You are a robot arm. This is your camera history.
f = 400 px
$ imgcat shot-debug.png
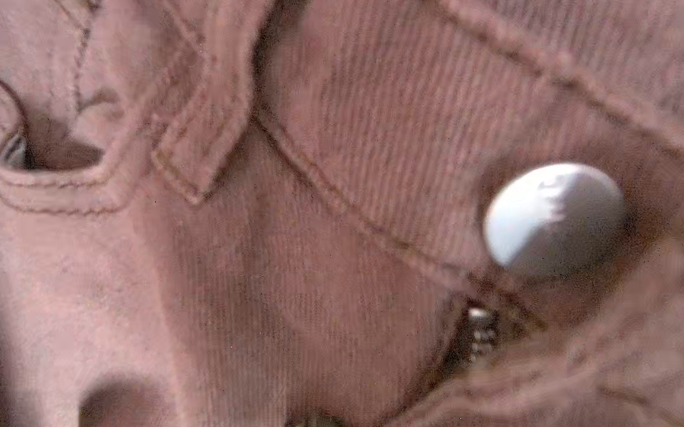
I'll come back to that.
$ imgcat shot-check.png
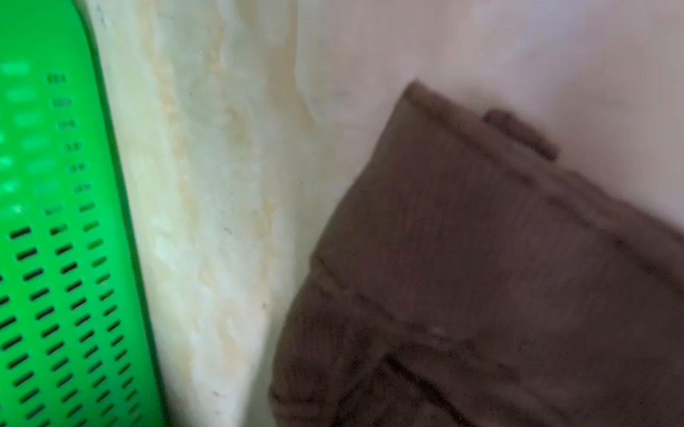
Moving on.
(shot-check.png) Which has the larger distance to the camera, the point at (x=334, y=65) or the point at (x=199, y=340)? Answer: The point at (x=199, y=340)
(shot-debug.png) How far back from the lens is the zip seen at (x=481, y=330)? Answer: 8.5 cm
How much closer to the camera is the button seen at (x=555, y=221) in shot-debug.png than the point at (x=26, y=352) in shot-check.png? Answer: 5.0 cm
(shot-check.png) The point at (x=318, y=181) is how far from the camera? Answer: 9.9 cm
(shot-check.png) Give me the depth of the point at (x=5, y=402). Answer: 12.1 cm
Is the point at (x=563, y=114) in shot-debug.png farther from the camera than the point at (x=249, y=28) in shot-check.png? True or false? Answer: False
